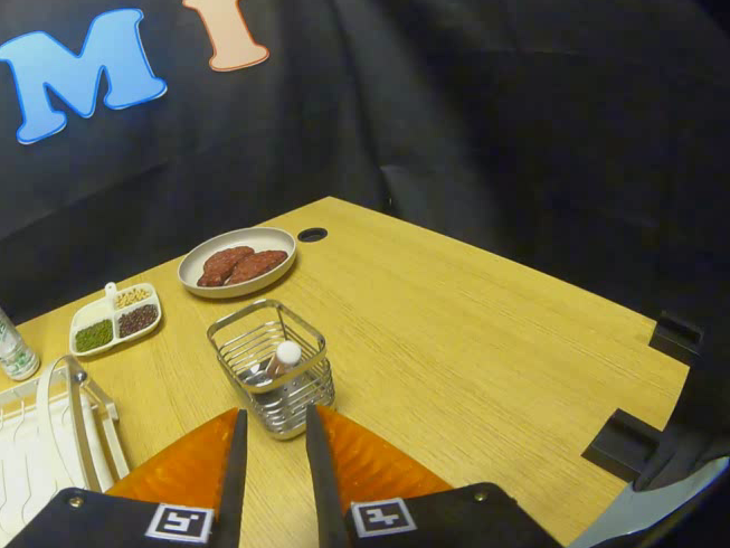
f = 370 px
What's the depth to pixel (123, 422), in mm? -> 291
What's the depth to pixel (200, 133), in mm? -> 735
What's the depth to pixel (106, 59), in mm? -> 522
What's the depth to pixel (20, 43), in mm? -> 347
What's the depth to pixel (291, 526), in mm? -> 206
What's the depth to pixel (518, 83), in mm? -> 684
